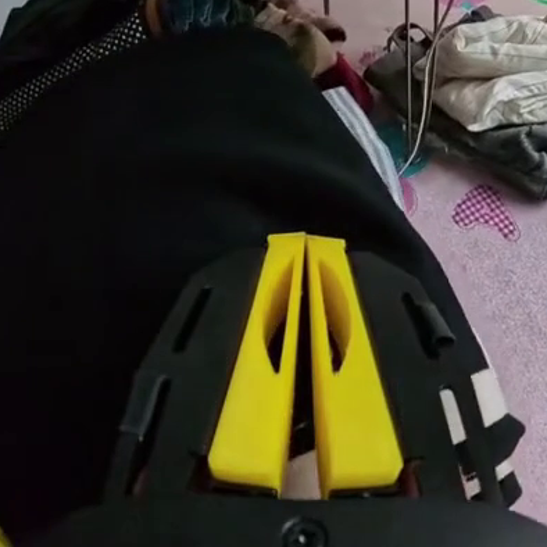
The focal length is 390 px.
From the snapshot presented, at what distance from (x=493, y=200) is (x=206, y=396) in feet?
2.322

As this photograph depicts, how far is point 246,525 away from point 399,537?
0.070ft

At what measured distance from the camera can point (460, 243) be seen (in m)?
0.620

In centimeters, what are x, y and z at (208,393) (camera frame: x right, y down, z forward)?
(-1.3, 2.3, 7.4)

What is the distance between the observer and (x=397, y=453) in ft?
0.206

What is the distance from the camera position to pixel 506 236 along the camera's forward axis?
0.598 metres

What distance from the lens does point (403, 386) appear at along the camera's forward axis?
0.073 m

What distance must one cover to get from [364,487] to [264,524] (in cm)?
2.0

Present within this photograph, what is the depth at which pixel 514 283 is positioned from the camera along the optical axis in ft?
1.860

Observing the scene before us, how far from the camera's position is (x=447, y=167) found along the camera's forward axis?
679 millimetres

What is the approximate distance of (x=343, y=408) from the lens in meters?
0.071

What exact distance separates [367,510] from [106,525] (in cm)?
3.8

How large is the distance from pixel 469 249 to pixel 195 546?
2.185 feet

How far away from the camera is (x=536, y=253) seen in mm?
570

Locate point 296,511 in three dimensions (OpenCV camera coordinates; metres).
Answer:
(0.003, 0.034, 0.050)

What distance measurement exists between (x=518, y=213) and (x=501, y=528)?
705 millimetres

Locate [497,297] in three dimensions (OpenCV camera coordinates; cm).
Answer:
(36.2, 4.6, 56.8)

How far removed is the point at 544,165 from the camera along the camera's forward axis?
1.791ft
